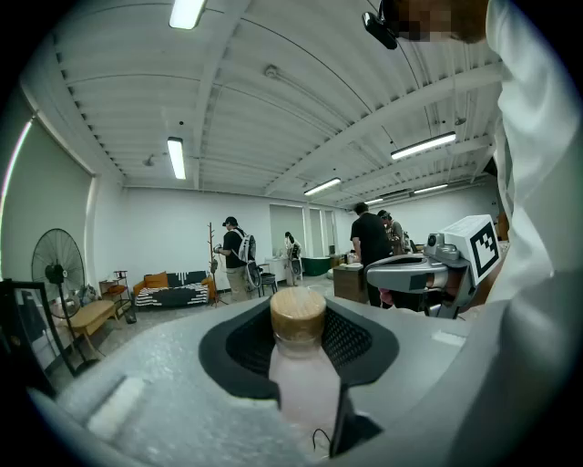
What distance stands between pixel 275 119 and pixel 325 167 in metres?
1.721

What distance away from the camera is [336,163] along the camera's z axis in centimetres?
280.8

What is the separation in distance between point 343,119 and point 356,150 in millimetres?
917

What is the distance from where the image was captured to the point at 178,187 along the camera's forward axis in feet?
8.687

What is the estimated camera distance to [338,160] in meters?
2.675

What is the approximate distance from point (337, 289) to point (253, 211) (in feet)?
10.137

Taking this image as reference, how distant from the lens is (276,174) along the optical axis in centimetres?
318.7

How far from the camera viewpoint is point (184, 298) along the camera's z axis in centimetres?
215.1

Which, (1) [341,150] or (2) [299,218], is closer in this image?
(1) [341,150]

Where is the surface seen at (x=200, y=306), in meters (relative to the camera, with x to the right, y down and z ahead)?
(-1.932, 1.557, 2.351)

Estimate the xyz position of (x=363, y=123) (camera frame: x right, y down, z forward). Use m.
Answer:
(0.952, -1.479, 1.472)

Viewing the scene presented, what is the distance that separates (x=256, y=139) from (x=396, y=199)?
5589 millimetres

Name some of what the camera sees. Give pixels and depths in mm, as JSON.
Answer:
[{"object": "chairs", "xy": [268, 279], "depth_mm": 3005}, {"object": "backpack", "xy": [250, 246], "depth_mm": 2188}]

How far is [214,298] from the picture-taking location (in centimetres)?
272.1

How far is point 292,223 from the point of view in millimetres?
4896

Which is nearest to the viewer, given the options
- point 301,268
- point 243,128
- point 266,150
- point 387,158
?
point 243,128

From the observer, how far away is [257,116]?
143.7 cm

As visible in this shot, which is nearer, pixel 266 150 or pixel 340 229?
pixel 266 150
